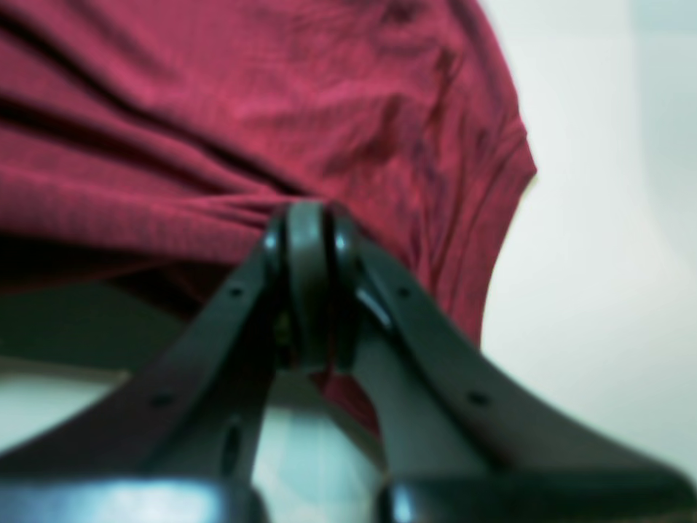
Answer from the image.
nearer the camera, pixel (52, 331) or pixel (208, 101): pixel (52, 331)
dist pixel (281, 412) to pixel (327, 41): 0.196 m
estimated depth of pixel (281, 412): 0.168 m
